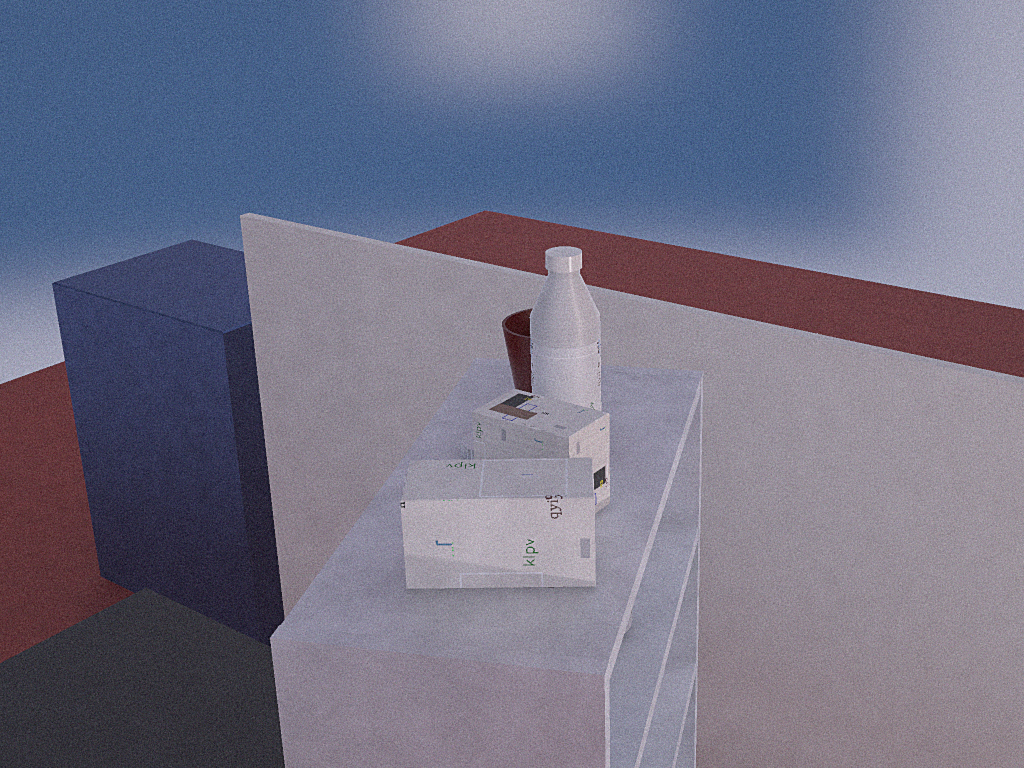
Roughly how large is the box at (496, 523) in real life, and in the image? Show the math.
True size ≈ 13.6 cm
Edges: (402, 525), (594, 521)
Size in pixels = √((594 - 402)² + (525 - 521)²) = 192 px
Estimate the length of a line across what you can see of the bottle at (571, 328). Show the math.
True size ≈ 5.7 cm
Edges: (530, 328), (599, 328)
Size in pixels = 599 - 530 = 69 px
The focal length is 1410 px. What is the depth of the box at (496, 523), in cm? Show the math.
Depth = focal length · true size / size in pixels = 1410 · 13.6 / 192 = 99.9 cm
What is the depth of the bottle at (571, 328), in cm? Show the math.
Depth = focal length · true size / size in pixels = 1410 · 5.7 / 69 = 116.5 cm
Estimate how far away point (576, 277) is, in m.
1.150
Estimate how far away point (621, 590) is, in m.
1.006
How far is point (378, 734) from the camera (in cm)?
97.2
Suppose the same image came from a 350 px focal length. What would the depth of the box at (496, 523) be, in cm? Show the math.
Depth = focal length · true size / size in pixels = 350 · 13.6 / 192 = 24.8 cm
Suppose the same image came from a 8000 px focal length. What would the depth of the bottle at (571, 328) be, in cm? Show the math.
Depth = focal length · true size / size in pixels = 8000 · 5.7 / 69 = 660.9 cm
